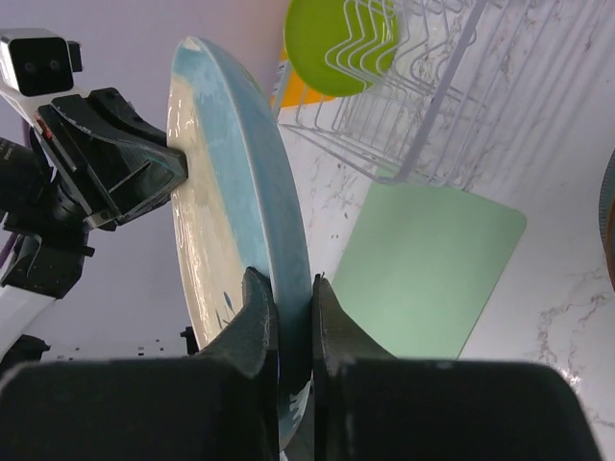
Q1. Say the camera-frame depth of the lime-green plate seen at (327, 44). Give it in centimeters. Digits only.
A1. 48.2

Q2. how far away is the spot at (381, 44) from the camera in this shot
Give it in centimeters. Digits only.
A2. 49.0

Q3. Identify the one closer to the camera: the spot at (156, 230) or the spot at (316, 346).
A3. spot at (316, 346)

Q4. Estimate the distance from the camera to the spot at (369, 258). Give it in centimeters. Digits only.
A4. 48.1

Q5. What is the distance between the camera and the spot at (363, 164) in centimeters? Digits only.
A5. 52.7

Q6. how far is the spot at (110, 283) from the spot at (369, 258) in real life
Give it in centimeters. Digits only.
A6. 61.1

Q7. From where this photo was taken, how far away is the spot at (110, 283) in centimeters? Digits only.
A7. 81.2

